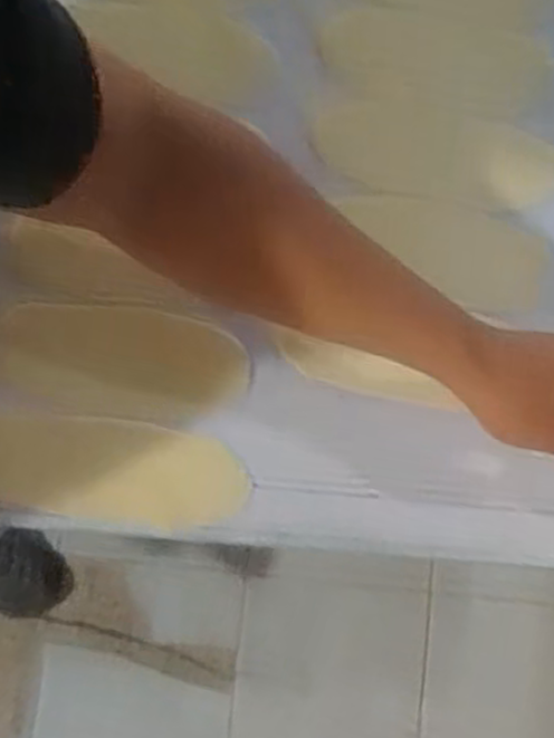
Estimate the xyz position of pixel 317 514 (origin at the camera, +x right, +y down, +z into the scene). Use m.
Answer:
(0.029, 0.103, 0.610)

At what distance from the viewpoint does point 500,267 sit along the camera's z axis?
669mm

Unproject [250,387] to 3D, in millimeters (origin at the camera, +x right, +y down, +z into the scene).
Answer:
(-19, 14, 622)

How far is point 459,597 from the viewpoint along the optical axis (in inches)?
55.31

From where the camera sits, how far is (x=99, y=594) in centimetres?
139.6

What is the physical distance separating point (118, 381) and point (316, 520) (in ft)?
0.566

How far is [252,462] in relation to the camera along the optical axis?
61.3cm

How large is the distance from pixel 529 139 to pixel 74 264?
368mm

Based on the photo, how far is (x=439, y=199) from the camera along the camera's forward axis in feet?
2.197

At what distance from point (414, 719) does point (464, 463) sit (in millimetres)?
886

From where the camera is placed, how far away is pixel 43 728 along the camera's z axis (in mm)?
1359

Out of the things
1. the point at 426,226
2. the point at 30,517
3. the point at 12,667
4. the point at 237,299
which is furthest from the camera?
the point at 12,667

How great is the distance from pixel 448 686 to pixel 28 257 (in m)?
1.085

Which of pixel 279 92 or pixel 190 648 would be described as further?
pixel 190 648

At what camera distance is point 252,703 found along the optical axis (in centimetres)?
137.3

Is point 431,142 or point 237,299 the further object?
point 431,142

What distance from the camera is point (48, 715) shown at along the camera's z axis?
136.5 cm

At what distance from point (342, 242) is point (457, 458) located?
0.742 feet

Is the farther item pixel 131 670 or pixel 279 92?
pixel 131 670

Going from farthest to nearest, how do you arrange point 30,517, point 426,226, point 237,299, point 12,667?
1. point 12,667
2. point 426,226
3. point 30,517
4. point 237,299

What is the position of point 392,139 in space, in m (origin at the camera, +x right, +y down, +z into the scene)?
(0.089, -0.175, 0.671)

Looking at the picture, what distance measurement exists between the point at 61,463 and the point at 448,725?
1045mm

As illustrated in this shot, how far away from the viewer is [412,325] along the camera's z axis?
0.485m
